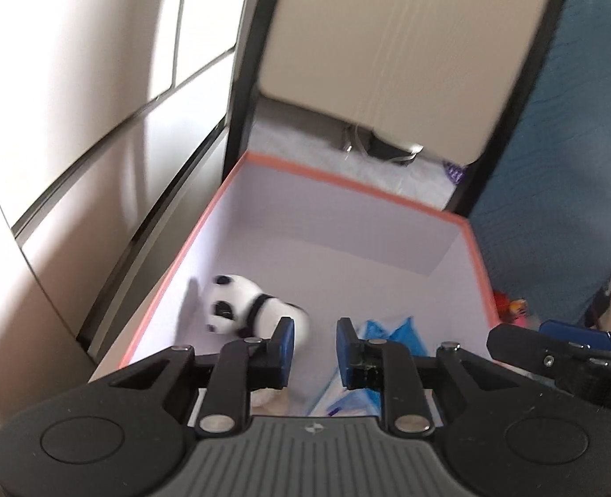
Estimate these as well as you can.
**Question:** Does the panda plush near x=246, y=309 sit beyond the 70 cm mark from the camera? (yes/no)
**Answer:** No

**Question:** Quick check: how far is the panda plush near x=246, y=309 from the orange-rimmed white box near x=352, y=190?
**Answer:** Looks like 19.9 cm.

**Question:** Depth to point x=577, y=86, please.
**Answer:** Approximately 26.7 cm.

**Question:** Of point x=111, y=22 and point x=273, y=228, is the latter farther from the camera? (yes/no)
**Answer:** Yes

**Question:** Judging from the image, how far is point x=131, y=254 from point x=208, y=16?
**Answer:** approx 45.1 cm

**Question:** which is deeper point x=295, y=368 or the orange-rimmed white box near x=352, y=190
**Answer:** The orange-rimmed white box near x=352, y=190 is further away.

